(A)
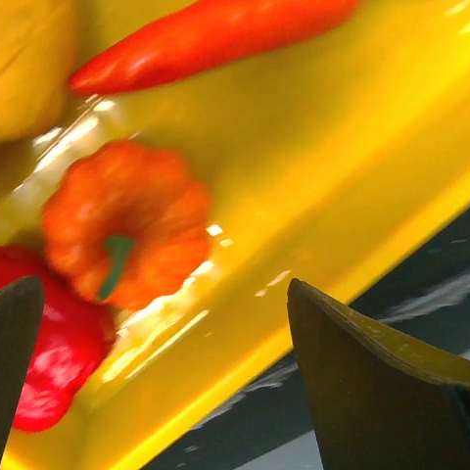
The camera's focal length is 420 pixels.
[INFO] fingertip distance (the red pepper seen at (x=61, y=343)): 0.072 m
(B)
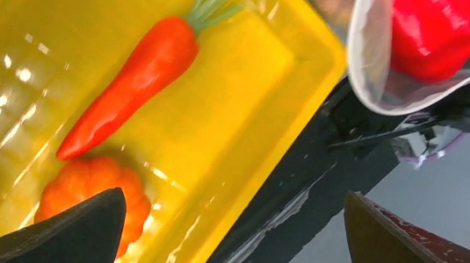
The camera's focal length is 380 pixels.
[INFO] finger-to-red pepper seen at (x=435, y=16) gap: 0.183 m
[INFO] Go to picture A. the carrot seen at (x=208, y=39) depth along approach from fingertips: 0.109 m
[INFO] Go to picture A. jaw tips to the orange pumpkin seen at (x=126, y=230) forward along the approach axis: 0.042 m
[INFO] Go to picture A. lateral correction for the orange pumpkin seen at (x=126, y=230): left
